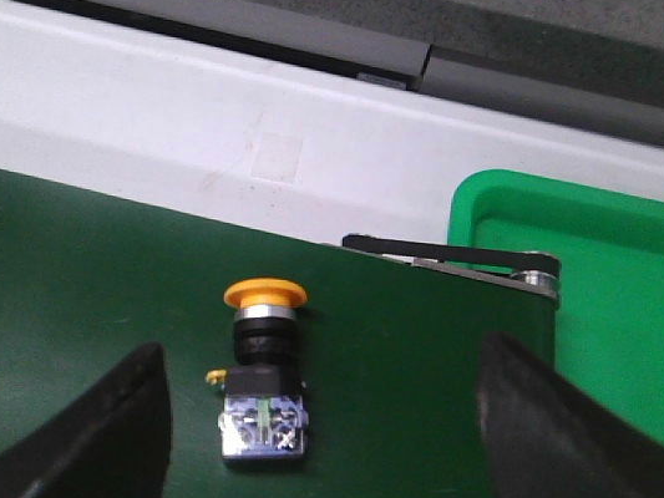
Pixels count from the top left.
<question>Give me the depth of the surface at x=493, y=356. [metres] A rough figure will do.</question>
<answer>approximately 0.10 m</answer>
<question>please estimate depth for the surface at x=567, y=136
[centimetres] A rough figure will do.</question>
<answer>approximately 46 cm</answer>
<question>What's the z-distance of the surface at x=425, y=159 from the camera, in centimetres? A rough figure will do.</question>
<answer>approximately 44 cm</answer>
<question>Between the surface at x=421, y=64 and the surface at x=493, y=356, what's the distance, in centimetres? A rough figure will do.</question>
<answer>approximately 38 cm</answer>
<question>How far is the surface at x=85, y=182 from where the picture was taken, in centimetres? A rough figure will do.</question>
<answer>approximately 40 cm</answer>
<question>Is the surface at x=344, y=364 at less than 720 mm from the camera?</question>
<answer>yes</answer>
